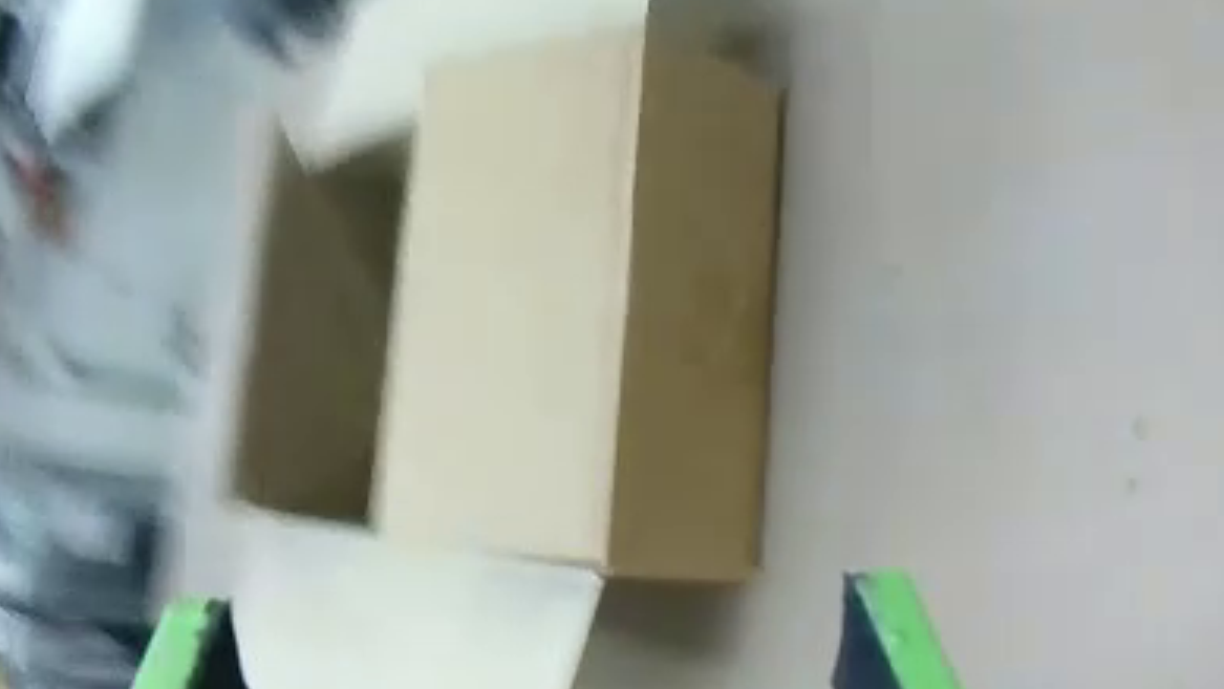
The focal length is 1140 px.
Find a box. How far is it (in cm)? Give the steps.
Pixel: (583, 319)
Edges: (563, 562), (604, 35)
Apparent span = √((604 - 563)² + (562 - 35)²) = 529 px
Real span ≈ 23.9 cm
Depth = focal length × real span / apparent span = 1140 × 23.9 / 529 = 51.5 cm
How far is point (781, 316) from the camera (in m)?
0.548
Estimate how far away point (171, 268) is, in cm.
386.4
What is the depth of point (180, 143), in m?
4.057
